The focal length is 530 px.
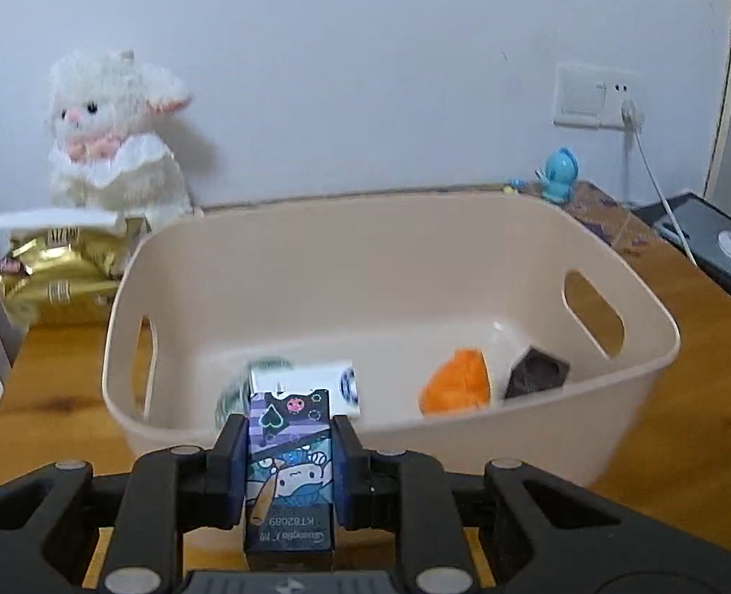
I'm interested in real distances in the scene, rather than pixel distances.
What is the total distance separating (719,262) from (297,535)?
0.735 m

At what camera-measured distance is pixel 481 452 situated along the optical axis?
21.5 cm

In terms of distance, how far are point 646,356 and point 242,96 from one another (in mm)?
491

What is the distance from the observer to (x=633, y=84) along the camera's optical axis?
675mm

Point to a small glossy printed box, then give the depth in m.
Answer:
(289, 469), 0.127 m

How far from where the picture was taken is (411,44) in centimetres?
57.7

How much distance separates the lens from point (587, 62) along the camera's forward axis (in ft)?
2.103

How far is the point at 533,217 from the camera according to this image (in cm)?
37.4

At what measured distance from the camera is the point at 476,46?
1.956ft

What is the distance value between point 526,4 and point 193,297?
0.544 m

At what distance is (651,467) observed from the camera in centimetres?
31.0

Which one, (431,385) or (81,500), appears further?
(431,385)

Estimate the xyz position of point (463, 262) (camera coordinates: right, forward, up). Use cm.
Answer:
(7.4, 39.8, 2.6)

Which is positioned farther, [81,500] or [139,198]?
[139,198]

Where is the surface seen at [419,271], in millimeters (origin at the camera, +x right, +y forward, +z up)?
(40, 393, 19)

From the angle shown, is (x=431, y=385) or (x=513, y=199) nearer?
(x=431, y=385)

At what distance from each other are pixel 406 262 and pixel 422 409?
0.107 m

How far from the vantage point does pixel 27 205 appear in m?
0.550

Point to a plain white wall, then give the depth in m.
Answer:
(324,14), 0.533 m
